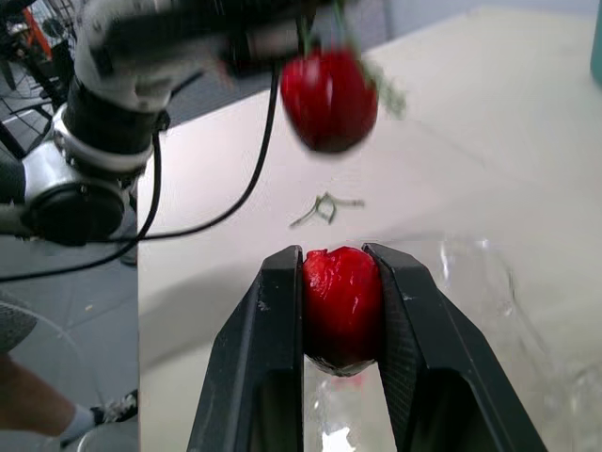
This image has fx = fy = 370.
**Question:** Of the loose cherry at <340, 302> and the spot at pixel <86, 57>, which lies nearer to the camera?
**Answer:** The loose cherry at <340, 302> is in front.

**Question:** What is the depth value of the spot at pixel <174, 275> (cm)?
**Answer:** Around 37.4 centimetres.

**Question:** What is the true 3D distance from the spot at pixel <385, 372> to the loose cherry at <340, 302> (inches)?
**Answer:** I'd say 0.7 inches.

